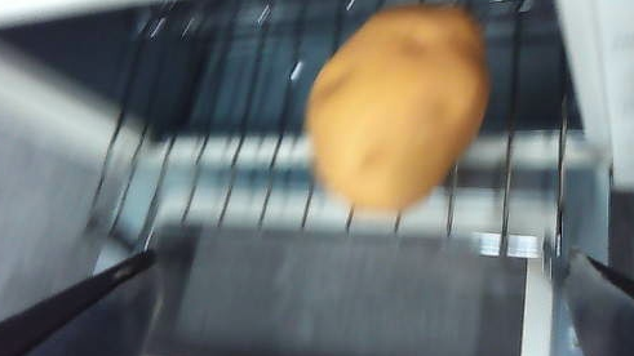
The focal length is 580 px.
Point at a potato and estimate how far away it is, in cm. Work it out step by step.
Pixel: (397, 103)
Edge pixels: (332, 192), (467, 12)
Apparent span = sqrt((467 - 332)^2 + (192 - 12)^2) = 225 px
Actual span: about 8.3 cm
Distance = focal length * actual span / apparent span = 580 * 8.3 / 225 = 21.4 cm
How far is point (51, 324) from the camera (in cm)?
9.3
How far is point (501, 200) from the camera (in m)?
0.310
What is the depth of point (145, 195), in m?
0.415
